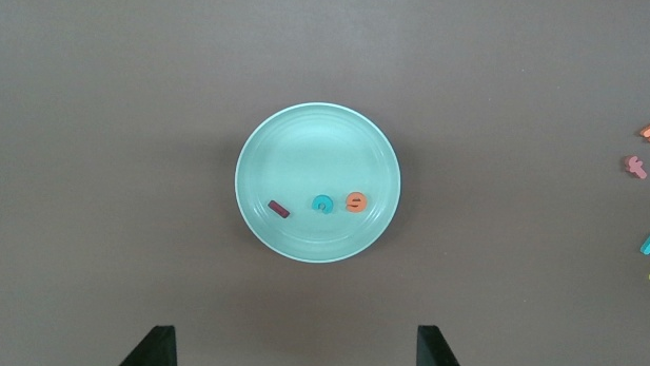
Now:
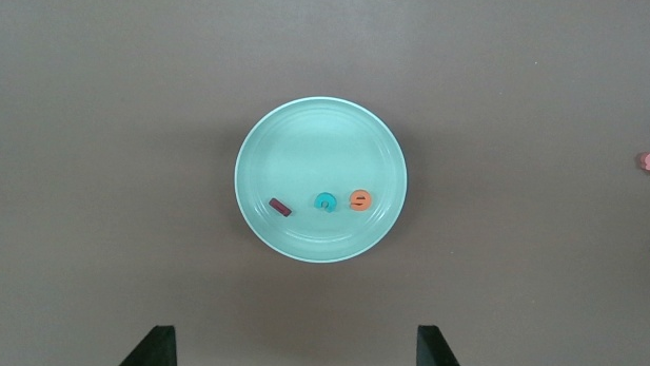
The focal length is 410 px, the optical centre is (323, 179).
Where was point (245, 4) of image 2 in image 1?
[246, 15]
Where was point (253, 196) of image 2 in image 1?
[253, 199]
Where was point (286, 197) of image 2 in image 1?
[284, 200]
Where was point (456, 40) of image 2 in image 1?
[447, 49]
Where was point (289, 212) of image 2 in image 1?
[287, 214]
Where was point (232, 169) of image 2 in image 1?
[232, 172]
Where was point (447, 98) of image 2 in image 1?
[438, 104]
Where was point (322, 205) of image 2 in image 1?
[320, 207]
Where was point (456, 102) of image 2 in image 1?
[447, 108]
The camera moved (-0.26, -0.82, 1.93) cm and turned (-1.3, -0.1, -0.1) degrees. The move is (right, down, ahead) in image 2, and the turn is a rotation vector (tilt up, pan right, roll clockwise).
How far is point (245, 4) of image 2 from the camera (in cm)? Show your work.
In image 1: (246, 15)
Lens distortion: small
With the camera's turn undone = (246, 15) rotated by (1.3, 0.1, 0.1) degrees = (246, 4)
Shift in x = 246 - 245 = 1 px, too small to triangulate
Depth by eye ≈ 44.1 cm
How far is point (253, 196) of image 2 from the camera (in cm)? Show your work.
In image 1: (253, 199)
Lens distortion: small
With the camera's turn undone = (253, 199) rotated by (1.3, 0.1, 0.1) degrees = (254, 190)
Shift in y = 190 - 196 = -6 px, too small to triangulate
Depth by eye ≈ 48.3 cm
